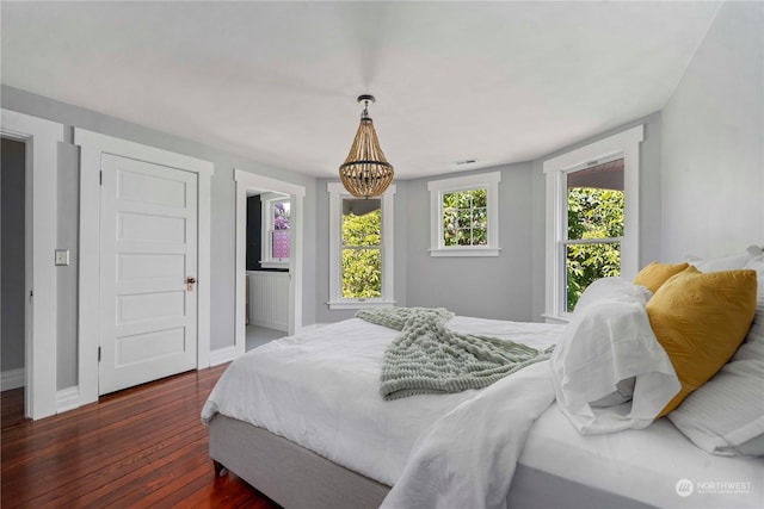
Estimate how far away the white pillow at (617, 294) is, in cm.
147.9
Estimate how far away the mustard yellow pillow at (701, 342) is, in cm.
89.5
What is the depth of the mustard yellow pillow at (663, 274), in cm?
147.7
